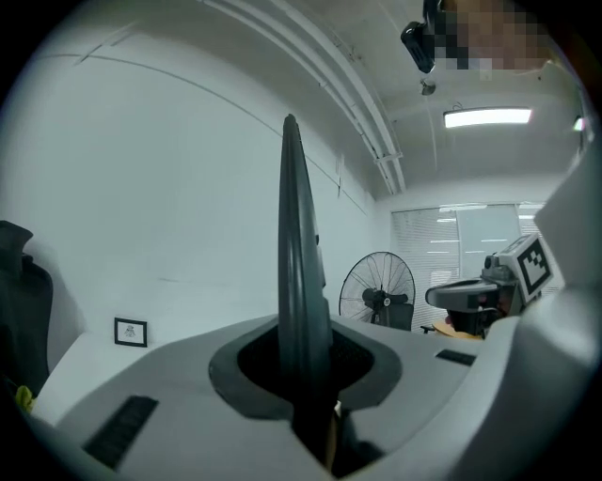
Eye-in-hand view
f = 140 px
Judging from the image, how far is the point at <264, 225> from the point at <409, 162>? In m, please. About 2.811 m
Please report the distance between the lens and the point at <264, 225>. In m, please. About 0.787 m
Estimate how far from the lens the point at <409, 162> is. In m, please. About 2.007 m
